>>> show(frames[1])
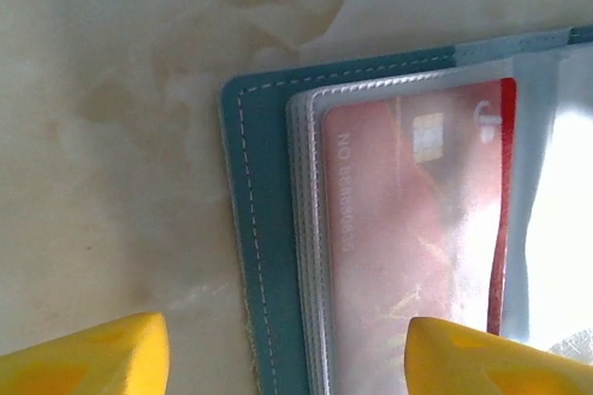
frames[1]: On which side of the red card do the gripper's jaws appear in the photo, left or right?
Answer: left
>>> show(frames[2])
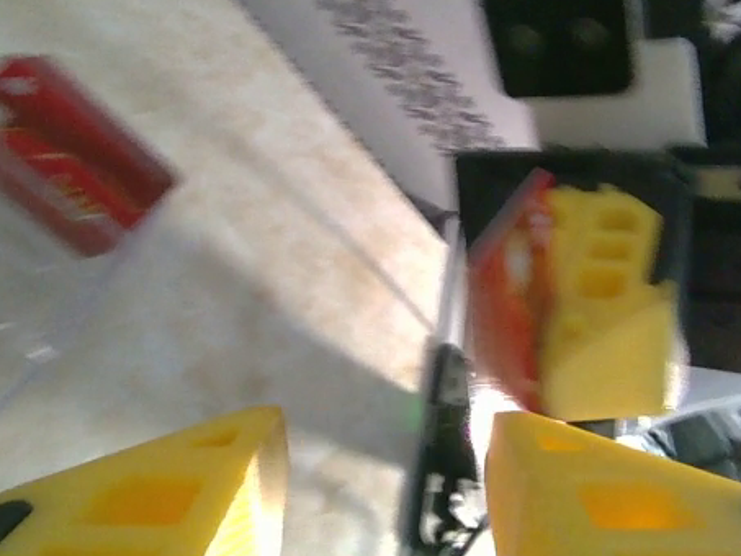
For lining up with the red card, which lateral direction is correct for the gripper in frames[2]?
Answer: left
